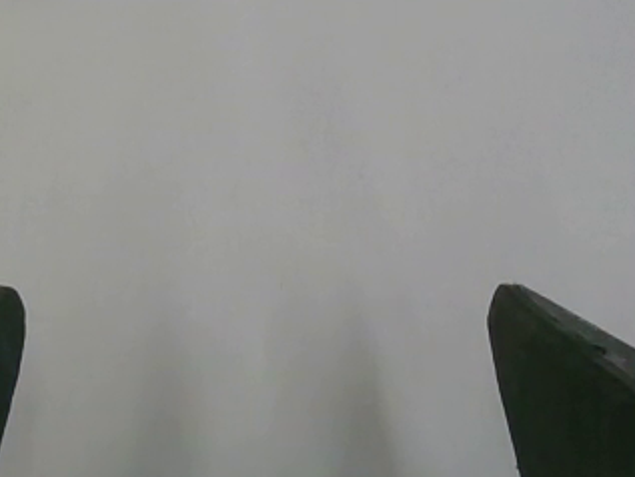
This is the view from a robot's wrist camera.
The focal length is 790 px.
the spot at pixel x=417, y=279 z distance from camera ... 24.5 centimeters.
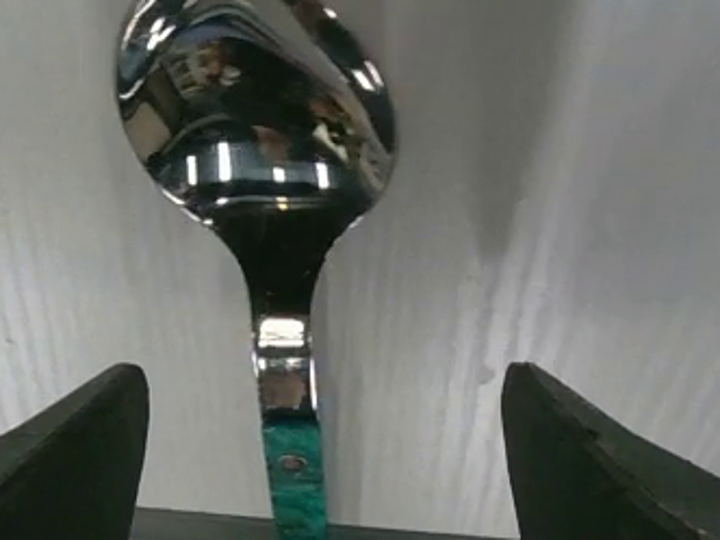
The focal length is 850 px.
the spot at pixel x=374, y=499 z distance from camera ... 20.8 centimeters.
